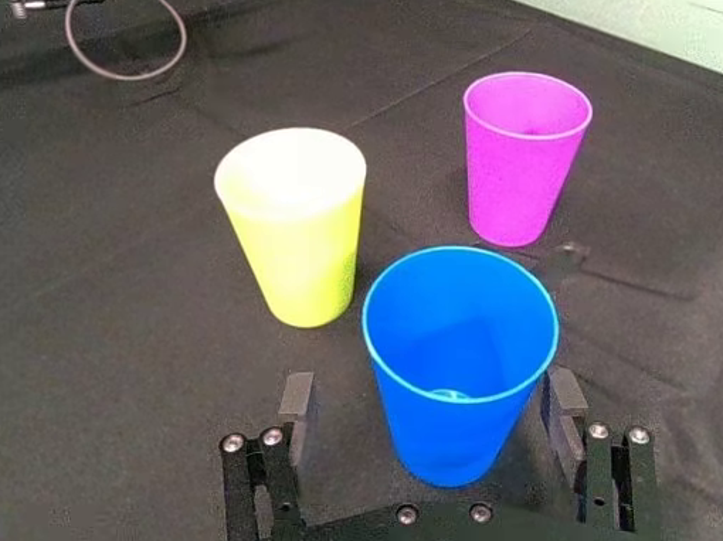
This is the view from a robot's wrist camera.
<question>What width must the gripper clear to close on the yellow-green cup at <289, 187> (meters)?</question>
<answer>Approximately 0.055 m.</answer>
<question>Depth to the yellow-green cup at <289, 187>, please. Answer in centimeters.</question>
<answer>Approximately 26.9 cm.</answer>
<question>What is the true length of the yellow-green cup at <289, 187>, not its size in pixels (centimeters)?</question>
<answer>Approximately 9.4 cm.</answer>
